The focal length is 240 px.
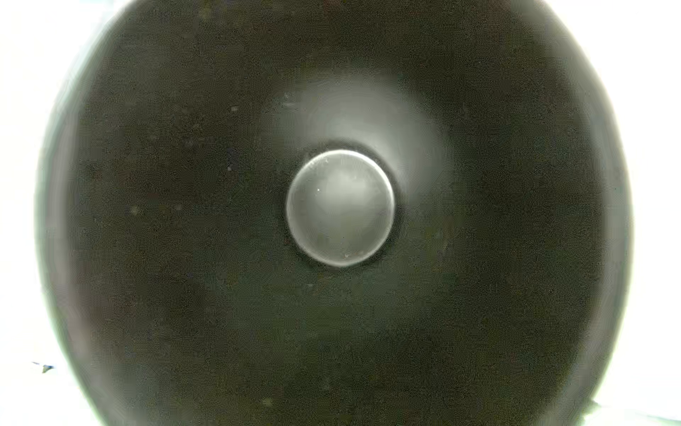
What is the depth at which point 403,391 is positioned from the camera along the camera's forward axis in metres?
0.087

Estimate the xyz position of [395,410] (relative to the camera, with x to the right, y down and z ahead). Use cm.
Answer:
(1.5, 4.7, 5.7)

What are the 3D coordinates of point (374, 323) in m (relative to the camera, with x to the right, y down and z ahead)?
(0.023, 0.061, 0.126)

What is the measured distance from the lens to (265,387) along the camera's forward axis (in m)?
0.090

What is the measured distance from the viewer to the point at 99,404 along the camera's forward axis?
0.060m

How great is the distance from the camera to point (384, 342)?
0.115 meters

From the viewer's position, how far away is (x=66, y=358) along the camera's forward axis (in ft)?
0.200

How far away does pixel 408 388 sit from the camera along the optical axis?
0.278 feet

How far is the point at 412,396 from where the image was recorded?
0.081 metres

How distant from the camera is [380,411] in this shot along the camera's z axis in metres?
0.061

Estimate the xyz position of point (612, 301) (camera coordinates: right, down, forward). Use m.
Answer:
(0.065, 0.022, 0.055)

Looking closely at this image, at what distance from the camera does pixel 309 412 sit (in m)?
0.083
